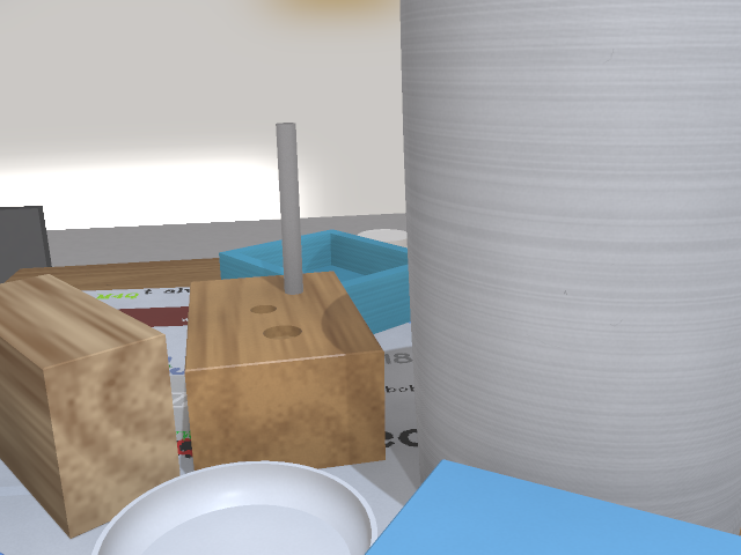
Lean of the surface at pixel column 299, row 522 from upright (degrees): 90
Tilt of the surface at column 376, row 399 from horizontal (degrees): 90
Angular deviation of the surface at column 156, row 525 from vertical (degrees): 42
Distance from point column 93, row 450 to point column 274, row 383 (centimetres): 6
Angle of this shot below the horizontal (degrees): 17
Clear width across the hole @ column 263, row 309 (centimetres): 1
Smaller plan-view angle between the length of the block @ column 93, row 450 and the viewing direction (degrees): 43
